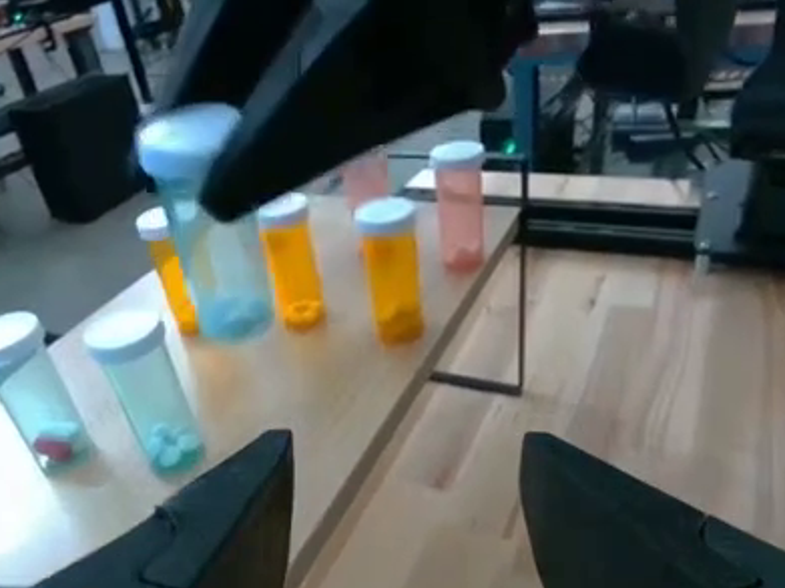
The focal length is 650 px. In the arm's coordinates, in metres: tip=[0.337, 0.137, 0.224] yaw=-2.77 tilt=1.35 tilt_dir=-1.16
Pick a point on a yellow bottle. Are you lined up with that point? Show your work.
Yellow bottle: at (384, 215)
Going straight down, the gripper lands: below the image
Gap right in the image: about -0.005 m
Gap up in the image: about 0.176 m
Image right, in the arm's axes = (cos(yaw), sin(yaw)) = (cos(-2.77), sin(-2.77)) = (-0.932, -0.363)
Image up, in the arm's axes = (-sin(yaw), cos(yaw)) = (0.363, -0.932)
Move = gap right * image right + gap up * image up = -0.005 * (-0.932, -0.363) + 0.176 * (0.363, -0.932) = (0.069, -0.162) m
New position = tip + move = (0.337, 0.137) + (0.069, -0.162) = (0.406, -0.025) m
Length of the move = sqrt(0.069^2 + (-0.162)^2) = 0.176 m
Lined up (within 0.02 m)? 0.176 >= 0.02, so no
